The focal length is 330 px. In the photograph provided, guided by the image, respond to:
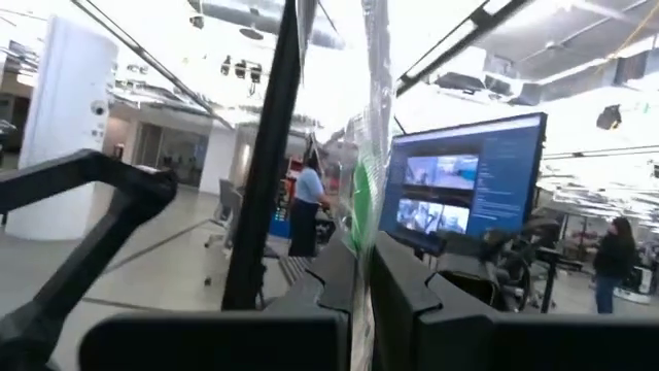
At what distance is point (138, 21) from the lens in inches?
135.57

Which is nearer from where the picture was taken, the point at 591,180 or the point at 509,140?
the point at 509,140

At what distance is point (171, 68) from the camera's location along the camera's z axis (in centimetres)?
421.5

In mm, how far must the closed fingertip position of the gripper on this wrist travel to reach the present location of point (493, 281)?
202

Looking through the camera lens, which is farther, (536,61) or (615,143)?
(615,143)

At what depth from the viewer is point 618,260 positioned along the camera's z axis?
381.8 centimetres

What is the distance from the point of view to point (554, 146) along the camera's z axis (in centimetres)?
422.4

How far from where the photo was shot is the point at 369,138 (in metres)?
0.098

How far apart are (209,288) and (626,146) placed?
16.124 ft

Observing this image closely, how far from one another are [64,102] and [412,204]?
3.622 meters

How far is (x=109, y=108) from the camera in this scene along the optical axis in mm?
3511

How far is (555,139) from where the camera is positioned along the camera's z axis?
4.177 meters

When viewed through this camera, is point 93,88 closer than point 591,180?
Yes

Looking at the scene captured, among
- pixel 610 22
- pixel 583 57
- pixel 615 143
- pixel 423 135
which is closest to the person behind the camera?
pixel 423 135

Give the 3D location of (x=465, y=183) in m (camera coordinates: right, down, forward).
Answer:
(0.392, -0.008, 0.957)

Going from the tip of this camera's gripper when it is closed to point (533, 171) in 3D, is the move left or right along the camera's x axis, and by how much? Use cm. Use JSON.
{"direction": "right", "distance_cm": 46.6}

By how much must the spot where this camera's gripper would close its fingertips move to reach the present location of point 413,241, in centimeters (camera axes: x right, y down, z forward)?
(27.8, 16.9, 103.9)

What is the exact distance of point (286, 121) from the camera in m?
0.430

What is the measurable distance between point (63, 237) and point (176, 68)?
2.328m

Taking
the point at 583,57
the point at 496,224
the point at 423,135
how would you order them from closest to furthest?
the point at 496,224, the point at 423,135, the point at 583,57

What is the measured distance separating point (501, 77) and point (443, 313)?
4282 millimetres

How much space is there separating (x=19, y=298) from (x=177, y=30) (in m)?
2.845

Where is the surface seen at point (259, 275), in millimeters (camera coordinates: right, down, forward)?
(-90, 115, 435)

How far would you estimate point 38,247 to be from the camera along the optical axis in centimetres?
316.9

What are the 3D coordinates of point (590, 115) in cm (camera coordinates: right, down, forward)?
(315.5, -85.6, 399.9)

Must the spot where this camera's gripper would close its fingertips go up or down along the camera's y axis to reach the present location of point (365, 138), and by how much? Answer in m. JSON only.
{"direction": "up", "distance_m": 0.033}

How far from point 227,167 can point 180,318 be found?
5050 mm
